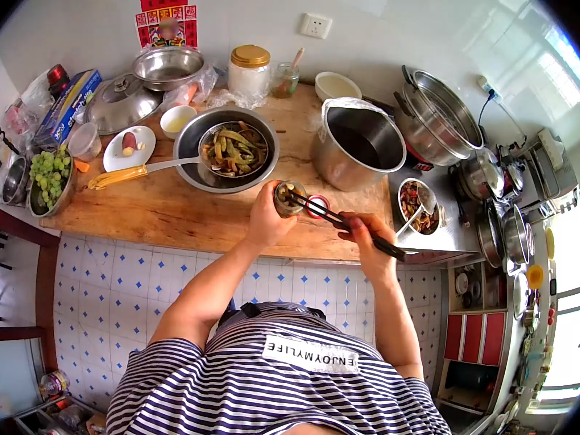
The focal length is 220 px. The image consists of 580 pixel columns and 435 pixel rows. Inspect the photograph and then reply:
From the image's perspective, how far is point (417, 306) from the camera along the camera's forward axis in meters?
1.479

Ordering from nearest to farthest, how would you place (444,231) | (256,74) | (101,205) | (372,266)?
(372,266) → (101,205) → (256,74) → (444,231)

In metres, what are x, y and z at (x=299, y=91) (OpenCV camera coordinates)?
(0.037, -0.450, 0.701)

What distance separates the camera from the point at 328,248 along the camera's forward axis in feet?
1.826

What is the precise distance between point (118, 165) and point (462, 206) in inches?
52.40

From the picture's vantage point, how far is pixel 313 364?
236mm

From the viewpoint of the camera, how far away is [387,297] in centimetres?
31.3

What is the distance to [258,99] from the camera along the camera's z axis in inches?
25.44

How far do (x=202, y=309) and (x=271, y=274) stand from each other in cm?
106.1

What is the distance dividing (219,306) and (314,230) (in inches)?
12.12

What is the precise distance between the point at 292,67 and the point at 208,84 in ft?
0.900

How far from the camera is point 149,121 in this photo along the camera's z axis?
55.6cm

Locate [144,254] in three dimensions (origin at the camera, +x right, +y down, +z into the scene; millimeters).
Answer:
(-944, 233, 1214)

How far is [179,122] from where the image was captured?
1.770 feet

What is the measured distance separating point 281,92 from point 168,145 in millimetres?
404

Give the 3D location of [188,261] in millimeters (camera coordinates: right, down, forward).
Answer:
(-632, 273, 1273)

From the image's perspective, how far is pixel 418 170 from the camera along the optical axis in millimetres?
799

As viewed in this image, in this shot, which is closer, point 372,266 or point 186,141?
point 372,266

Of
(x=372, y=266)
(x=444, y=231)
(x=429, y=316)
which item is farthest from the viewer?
(x=429, y=316)

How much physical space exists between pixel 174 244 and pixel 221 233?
120 mm

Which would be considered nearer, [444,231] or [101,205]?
[101,205]

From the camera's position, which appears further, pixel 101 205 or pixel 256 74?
pixel 256 74

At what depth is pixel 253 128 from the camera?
1.827 ft
